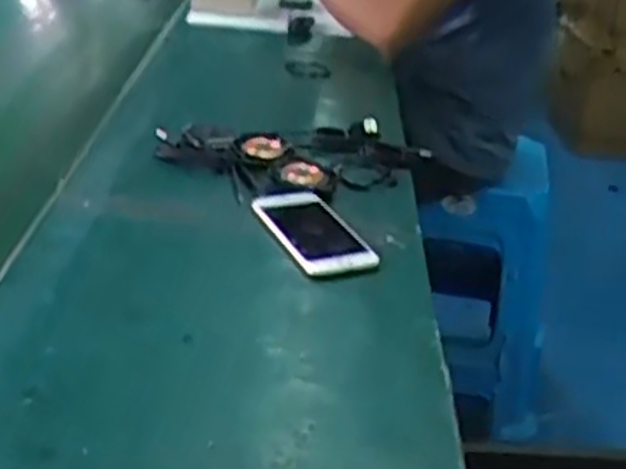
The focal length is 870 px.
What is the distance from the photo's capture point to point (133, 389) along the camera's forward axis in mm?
552

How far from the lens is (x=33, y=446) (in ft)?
1.679

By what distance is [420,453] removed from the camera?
1.709ft

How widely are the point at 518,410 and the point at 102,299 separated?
1.216m

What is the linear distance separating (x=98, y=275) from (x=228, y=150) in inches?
10.83

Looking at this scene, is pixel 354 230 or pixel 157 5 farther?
pixel 157 5

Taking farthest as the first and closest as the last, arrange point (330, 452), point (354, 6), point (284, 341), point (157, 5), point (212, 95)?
point (157, 5), point (354, 6), point (212, 95), point (284, 341), point (330, 452)

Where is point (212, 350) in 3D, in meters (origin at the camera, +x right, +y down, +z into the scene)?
(-0.070, 0.080, 0.604)

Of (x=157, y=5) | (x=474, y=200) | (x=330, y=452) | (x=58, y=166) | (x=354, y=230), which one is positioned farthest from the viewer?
(x=157, y=5)

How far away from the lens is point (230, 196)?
0.839 m

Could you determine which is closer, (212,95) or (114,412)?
(114,412)

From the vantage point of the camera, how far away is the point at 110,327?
61.3 cm

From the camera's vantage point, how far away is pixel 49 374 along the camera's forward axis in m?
0.566

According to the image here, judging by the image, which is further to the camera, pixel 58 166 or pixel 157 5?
pixel 157 5

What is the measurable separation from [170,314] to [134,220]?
163 millimetres

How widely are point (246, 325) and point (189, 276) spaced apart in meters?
0.077

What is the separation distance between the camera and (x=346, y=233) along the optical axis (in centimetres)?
78.0

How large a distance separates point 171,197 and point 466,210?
0.838 metres

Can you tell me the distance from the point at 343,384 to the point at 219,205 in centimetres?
28.8

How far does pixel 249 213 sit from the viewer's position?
2.621ft

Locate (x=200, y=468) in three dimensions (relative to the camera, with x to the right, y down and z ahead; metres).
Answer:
(-0.067, 0.139, 0.519)

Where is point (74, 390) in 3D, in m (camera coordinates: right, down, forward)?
(-0.152, 0.100, 0.556)

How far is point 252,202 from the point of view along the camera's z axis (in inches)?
32.30
